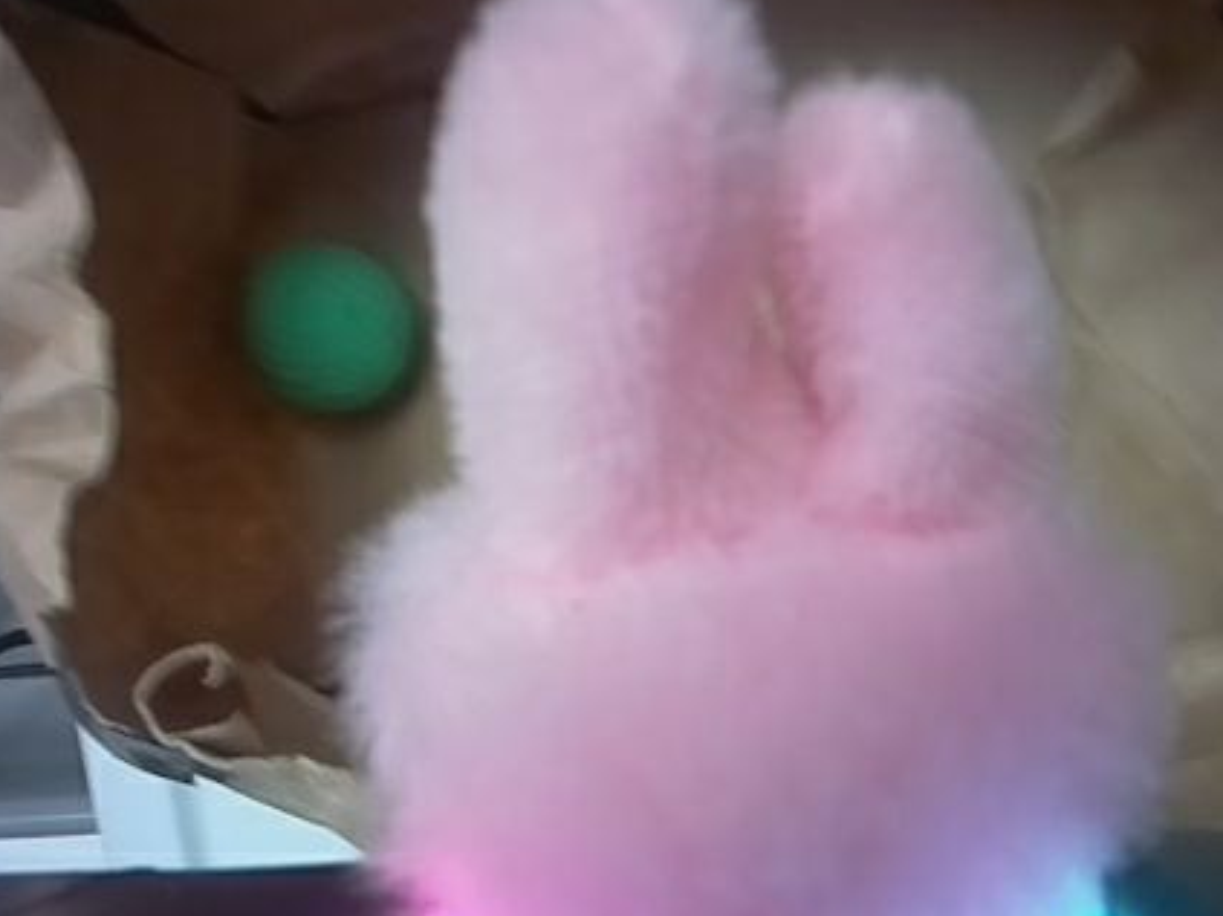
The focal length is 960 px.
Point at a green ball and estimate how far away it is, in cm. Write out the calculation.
Position in the image: (331, 322)
Edge pixels: (247, 329), (414, 329)
Span in pixels = 414 - 247 = 167 px
Actual span ≈ 3.9 cm
Depth = focal length × actual span / span in pixels = 960 × 3.9 / 167 = 22.4 cm
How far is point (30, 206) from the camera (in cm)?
13.5
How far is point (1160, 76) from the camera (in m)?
0.22
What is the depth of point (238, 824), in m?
0.26
